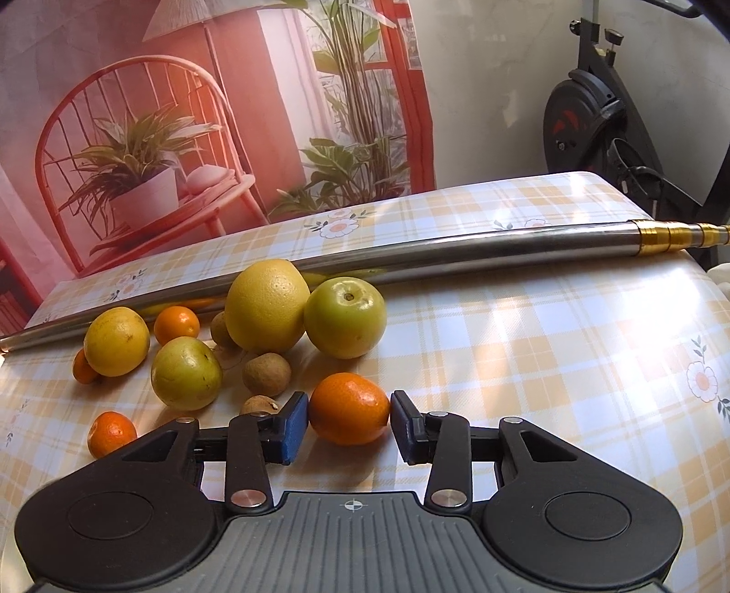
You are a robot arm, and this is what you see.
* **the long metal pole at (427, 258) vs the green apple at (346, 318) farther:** long metal pole
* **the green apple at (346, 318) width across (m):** 0.05
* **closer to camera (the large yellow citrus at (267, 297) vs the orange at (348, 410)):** orange
